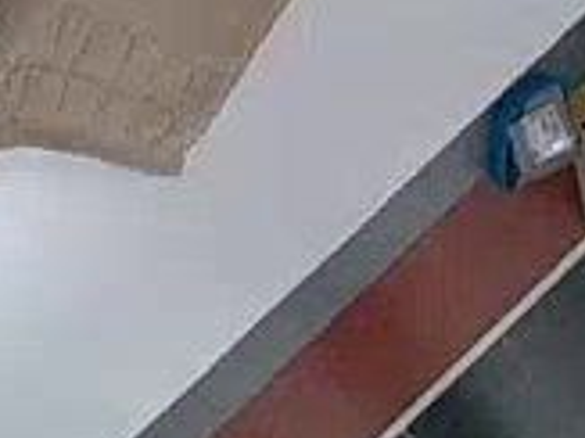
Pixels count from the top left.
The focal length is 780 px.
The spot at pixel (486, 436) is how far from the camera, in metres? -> 3.665m, roughly.
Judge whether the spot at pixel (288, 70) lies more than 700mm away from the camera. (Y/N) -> N.
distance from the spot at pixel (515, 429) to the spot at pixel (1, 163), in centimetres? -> Around 378.7cm, point to point.
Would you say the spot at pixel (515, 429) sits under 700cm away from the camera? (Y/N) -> Y.
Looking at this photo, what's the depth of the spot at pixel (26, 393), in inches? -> Looks like 19.4in.
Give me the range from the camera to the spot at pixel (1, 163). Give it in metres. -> Roughly 0.390m.
